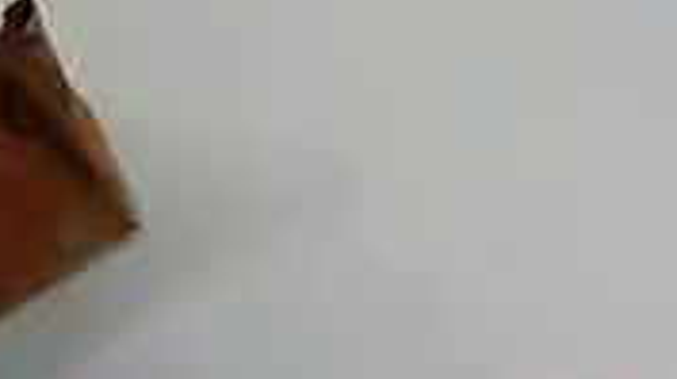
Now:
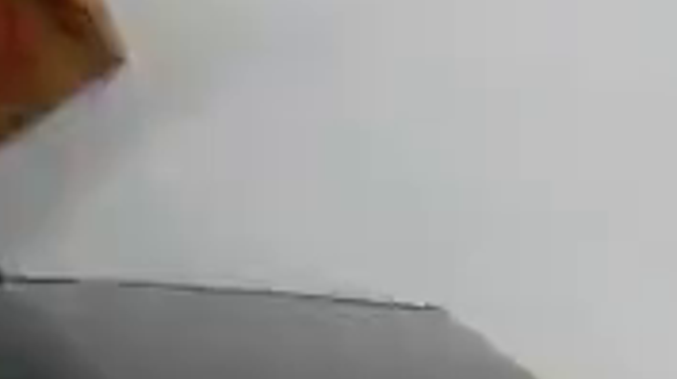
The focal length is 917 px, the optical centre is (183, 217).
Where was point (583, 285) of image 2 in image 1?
out of view
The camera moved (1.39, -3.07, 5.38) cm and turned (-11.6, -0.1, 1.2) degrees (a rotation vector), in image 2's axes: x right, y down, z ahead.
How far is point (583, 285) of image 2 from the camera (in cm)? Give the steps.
Match in image 1: out of view, so can't triangulate
Depth by eye ≈ 95.3 cm
